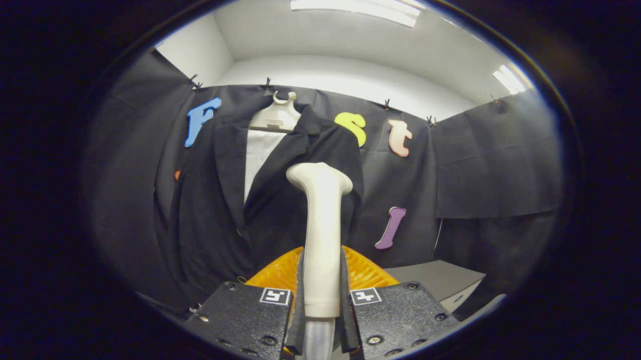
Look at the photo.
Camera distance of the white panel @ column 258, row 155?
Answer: ~31.2 cm
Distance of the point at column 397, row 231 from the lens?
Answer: ~88.9 cm
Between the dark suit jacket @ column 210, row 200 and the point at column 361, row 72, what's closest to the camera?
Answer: the dark suit jacket @ column 210, row 200
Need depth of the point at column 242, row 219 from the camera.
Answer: ~26.4 cm
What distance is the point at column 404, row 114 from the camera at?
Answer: ~93.5 cm
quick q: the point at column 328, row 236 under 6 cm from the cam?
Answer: no
